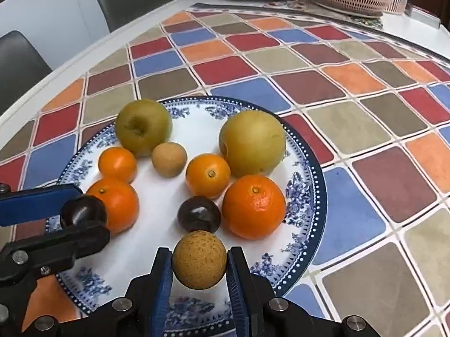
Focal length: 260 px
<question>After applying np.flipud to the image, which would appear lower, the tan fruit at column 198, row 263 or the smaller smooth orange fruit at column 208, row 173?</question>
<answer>The smaller smooth orange fruit</answer>
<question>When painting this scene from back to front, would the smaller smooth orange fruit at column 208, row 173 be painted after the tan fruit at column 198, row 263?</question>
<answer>No</answer>
